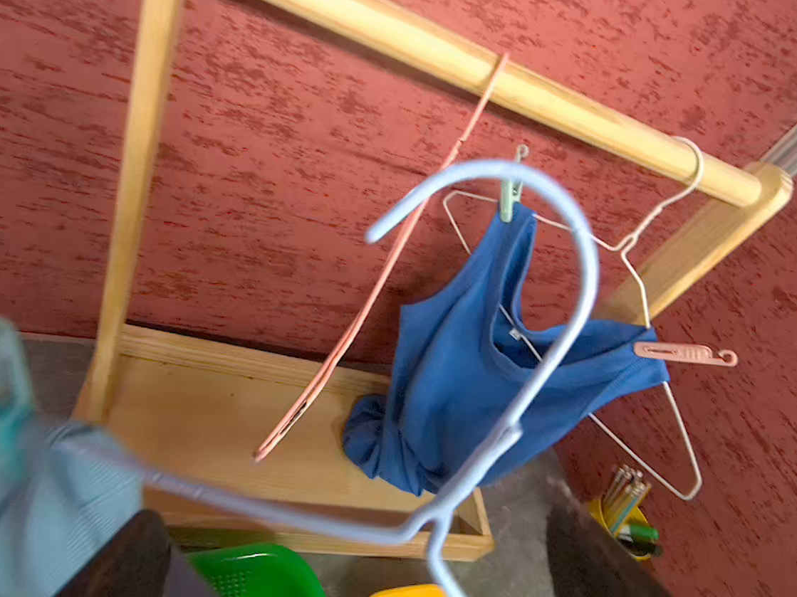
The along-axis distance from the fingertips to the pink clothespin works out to 27.8 centimeters.
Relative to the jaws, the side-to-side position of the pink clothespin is 29.9 centimeters right.
